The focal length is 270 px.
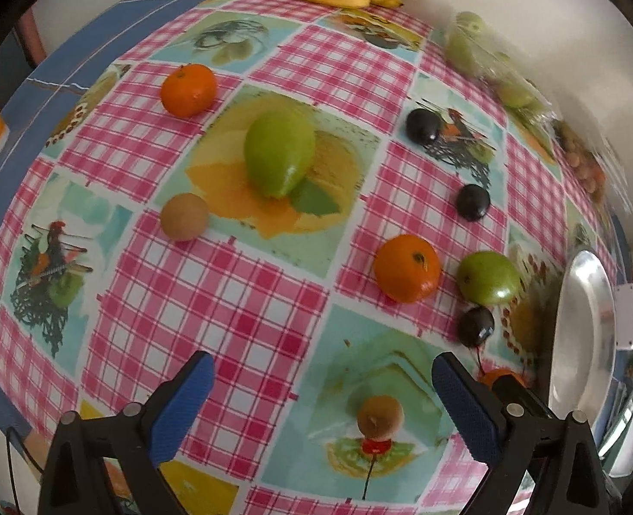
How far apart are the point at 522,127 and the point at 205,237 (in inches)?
15.15

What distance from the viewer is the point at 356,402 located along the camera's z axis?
13.2cm

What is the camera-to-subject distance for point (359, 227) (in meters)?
0.158

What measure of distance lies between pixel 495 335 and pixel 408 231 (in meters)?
0.106

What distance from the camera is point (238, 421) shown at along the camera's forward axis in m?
0.118

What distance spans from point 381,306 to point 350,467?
0.332 ft

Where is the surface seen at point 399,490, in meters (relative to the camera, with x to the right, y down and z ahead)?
(0.055, 0.154, 0.119)

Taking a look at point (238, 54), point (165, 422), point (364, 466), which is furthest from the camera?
point (238, 54)

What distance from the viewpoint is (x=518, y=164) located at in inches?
8.40

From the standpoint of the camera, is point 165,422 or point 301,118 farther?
point 301,118

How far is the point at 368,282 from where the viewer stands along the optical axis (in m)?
0.151

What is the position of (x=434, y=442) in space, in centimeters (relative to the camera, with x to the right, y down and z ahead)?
(7.9, 12.2, 13.2)

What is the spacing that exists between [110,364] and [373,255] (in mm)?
172

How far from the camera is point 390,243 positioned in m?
0.136

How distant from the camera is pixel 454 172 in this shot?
0.612 feet

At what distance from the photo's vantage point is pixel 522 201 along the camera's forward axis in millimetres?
202

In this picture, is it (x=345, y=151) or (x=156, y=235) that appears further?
(x=345, y=151)

